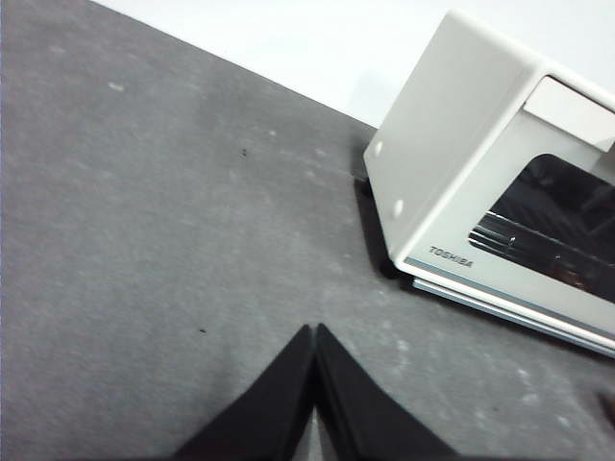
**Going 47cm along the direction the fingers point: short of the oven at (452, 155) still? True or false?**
false

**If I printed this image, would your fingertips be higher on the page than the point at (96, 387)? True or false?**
True.

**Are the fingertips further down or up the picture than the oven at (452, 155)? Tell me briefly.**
The fingertips are further down in the picture.

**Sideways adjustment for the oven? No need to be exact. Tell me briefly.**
For the oven: 10cm to the right.

